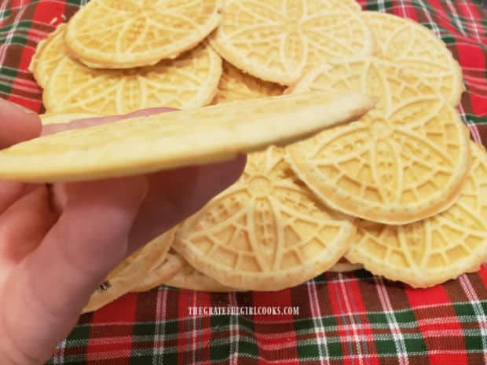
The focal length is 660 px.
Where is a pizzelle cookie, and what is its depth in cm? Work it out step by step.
Pixel: (386, 147)
Edge pixels: (293, 92), (459, 191)
Span in pixels = √((459 - 293)² + (191 - 92)²) = 193 px
Real span ≈ 12.0 cm
Depth = focal length · real span / span in pixels = 660 · 12.0 / 193 = 41.0 cm
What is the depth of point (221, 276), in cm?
38.1
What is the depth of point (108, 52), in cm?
44.9
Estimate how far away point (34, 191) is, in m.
0.335
